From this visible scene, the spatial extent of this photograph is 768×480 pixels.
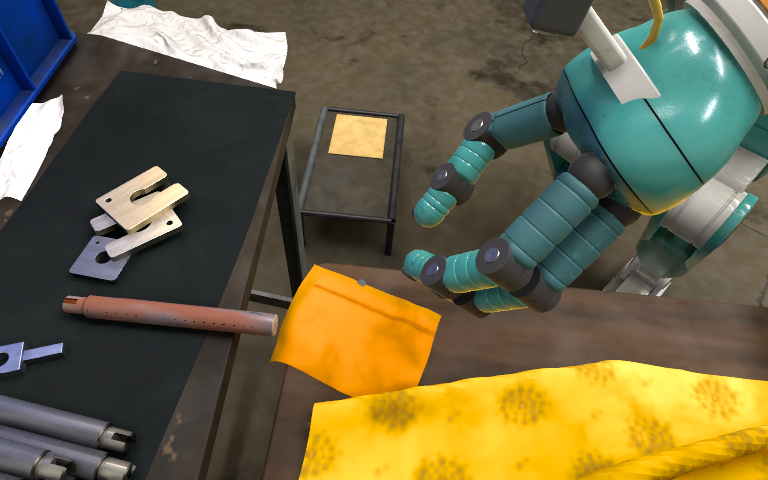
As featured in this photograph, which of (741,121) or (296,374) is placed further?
(296,374)

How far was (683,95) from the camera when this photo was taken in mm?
175

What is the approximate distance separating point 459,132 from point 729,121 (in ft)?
4.280

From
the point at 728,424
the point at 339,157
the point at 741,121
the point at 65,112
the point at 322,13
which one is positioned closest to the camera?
the point at 741,121

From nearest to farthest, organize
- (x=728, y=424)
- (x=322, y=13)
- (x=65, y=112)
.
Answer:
(x=728, y=424) < (x=65, y=112) < (x=322, y=13)

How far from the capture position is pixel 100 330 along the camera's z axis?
350 millimetres

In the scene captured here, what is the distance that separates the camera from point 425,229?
1.206 meters

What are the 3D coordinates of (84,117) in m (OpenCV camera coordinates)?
(-0.297, -0.122, 0.490)

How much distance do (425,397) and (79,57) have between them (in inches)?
20.80

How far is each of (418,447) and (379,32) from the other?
65.96 inches

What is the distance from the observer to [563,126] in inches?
9.45

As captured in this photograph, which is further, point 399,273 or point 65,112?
point 65,112

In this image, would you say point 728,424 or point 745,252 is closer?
point 728,424

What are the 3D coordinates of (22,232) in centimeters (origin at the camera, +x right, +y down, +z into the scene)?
(-29.2, -0.6, 39.9)

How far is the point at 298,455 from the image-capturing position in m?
0.339

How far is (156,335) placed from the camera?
1.149ft

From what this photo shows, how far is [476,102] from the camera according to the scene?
154.0 centimetres

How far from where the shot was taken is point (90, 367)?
333mm

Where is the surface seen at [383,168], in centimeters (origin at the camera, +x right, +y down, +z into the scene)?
(-0.1, -16.8, 115.7)

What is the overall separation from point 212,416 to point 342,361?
10.3cm

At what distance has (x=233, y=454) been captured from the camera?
86.0cm

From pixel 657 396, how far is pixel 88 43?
26.84 inches

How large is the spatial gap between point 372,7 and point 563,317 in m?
1.749
